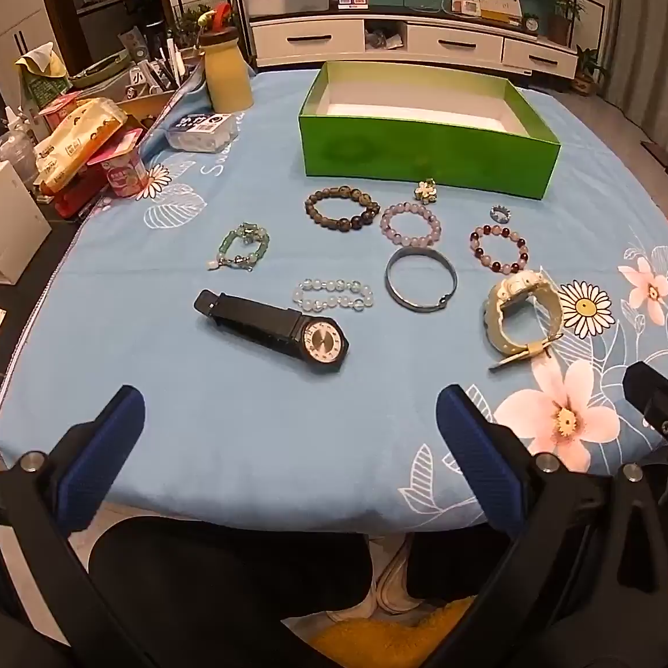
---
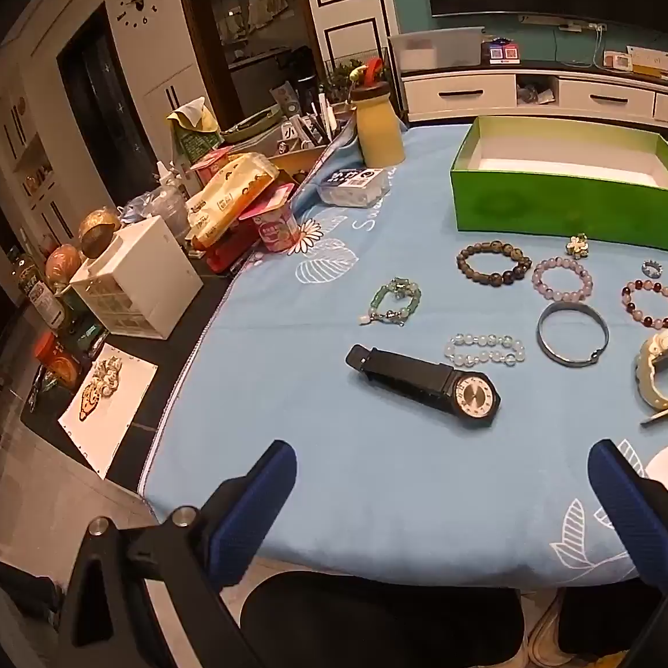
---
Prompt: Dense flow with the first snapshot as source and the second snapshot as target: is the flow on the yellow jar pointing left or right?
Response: right

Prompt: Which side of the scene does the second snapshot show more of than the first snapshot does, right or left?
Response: left

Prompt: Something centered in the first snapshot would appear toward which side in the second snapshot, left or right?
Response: right

